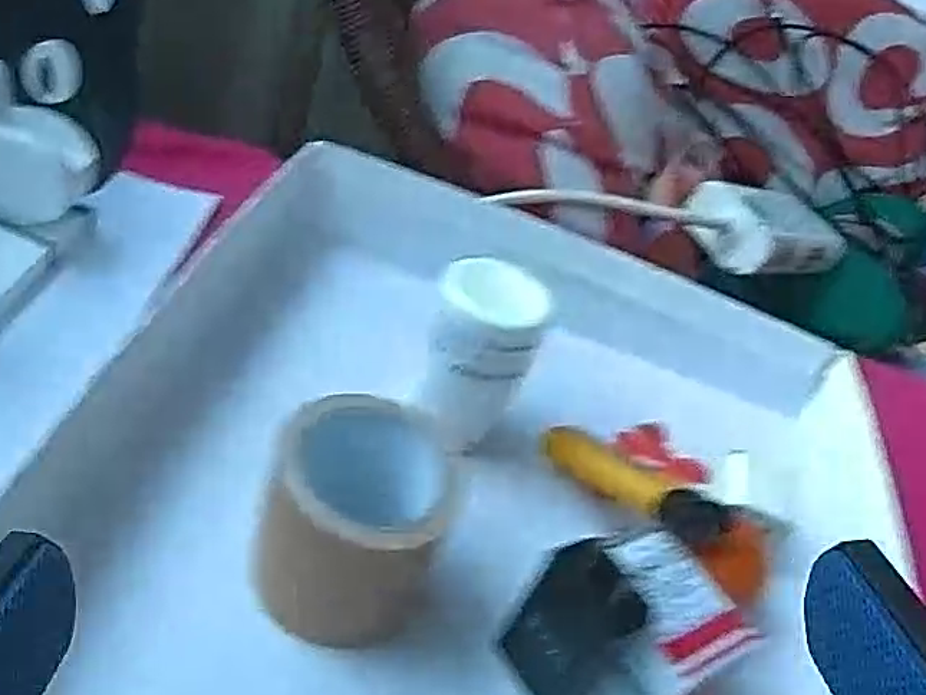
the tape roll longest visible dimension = 68 millimeters
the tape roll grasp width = 44 millimeters
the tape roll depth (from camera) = 219 millimeters
